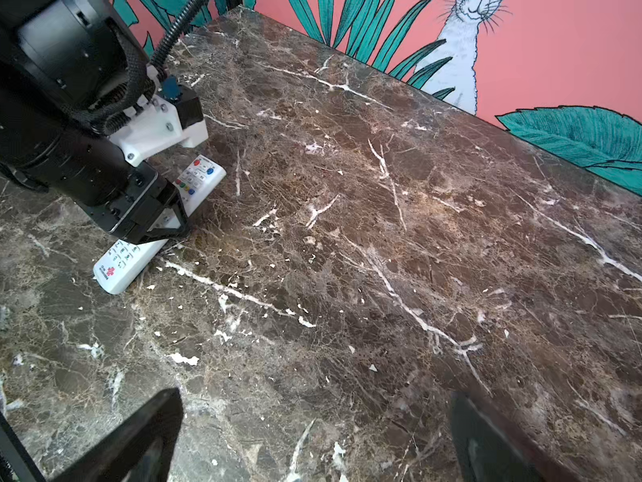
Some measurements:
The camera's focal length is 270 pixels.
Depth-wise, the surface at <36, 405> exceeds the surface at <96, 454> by 19.3 cm.
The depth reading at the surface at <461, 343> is 30.9 cm.
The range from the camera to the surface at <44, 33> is 15.6 cm.
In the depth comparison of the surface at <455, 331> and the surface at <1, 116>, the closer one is the surface at <1, 116>.
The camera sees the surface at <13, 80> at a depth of 16.7 cm.
